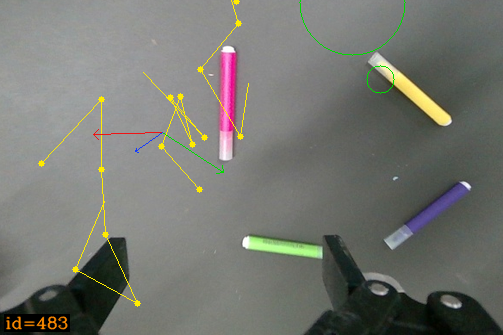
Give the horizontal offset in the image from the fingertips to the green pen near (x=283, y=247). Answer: right: 5.7 centimetres
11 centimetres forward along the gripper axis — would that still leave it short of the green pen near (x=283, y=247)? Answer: yes
